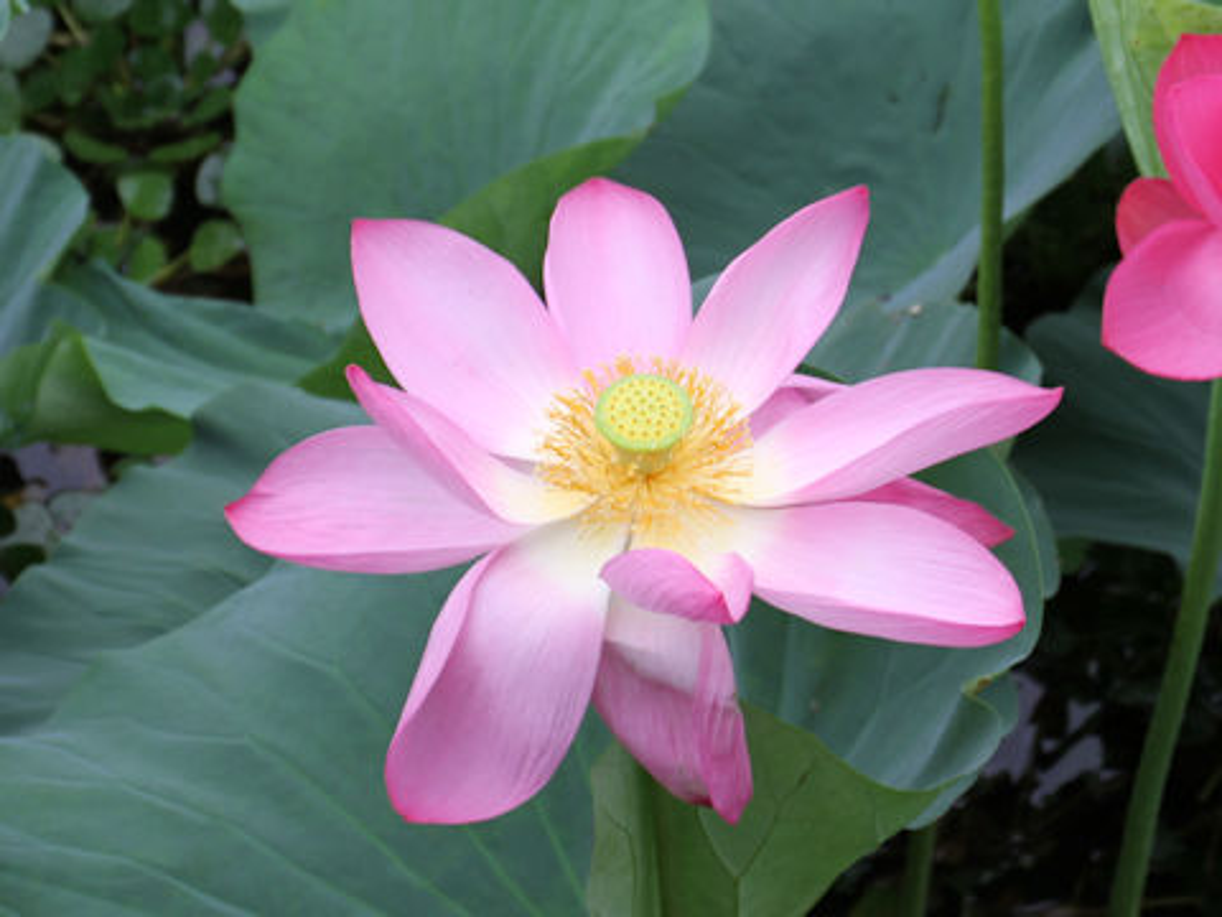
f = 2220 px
Q: Teleop here, how wide is the pink lotus flower @ (632, 487) so I can set the jaws? Write numbers in words.
A: twenty-one centimetres
Q: What is the distance between the overlapping petal @ (889, 431) and the flower center @ (647, 449), measured point to point? Write numbers in words.
A: six centimetres
Q: To pick up the flower center @ (647, 449), how wide is it across? Write numbers in words.
A: five centimetres
Q: How far back from the lens is the pink lotus flower @ (632, 487)? Write numbers in words.
A: fifty-eight centimetres
Q: Estimate how far from the lens the overlapping petal @ (889, 431) is. Write numbers in words.
A: fifty-five centimetres
Q: depth of the flower center @ (647, 449)
Write numbers in words.
A: fifty-seven centimetres
Q: What's the z-distance of the yellow seed pod from the camera? Write numbers in words.
A: fifty-seven centimetres
